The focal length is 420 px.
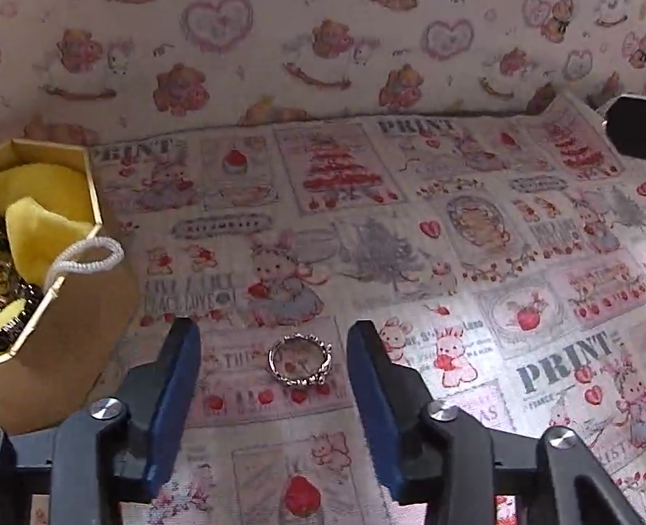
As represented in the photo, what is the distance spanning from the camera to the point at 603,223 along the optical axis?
0.203 metres

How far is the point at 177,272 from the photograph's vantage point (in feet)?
0.519

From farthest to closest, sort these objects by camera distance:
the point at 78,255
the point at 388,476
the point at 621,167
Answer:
the point at 621,167
the point at 78,255
the point at 388,476

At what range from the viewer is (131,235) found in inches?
6.74

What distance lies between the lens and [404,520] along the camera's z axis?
4.37 inches

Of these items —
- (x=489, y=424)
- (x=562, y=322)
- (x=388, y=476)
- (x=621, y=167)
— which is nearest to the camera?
(x=388, y=476)

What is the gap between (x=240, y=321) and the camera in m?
0.150

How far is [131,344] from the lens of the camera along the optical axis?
136 mm

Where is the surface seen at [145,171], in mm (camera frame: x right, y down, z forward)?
(-92, -46, 201)

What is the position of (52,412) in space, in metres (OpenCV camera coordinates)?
(-0.083, 0.050, 0.107)

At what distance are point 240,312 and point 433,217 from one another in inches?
3.96

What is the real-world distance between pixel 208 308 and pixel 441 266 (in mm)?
98

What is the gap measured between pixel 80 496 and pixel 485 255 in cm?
17.6

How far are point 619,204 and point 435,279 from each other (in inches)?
6.04

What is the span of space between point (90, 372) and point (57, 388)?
16 millimetres

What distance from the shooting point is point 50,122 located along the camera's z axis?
186mm

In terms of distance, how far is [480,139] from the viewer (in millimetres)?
247

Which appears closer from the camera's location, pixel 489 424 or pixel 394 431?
pixel 394 431

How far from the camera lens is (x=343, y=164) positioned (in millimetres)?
214

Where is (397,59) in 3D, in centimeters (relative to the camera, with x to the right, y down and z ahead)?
(4.6, -11.7, 22.3)

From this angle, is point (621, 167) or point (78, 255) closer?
point (78, 255)

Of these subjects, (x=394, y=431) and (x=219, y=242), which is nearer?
(x=394, y=431)

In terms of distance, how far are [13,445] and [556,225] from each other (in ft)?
0.771
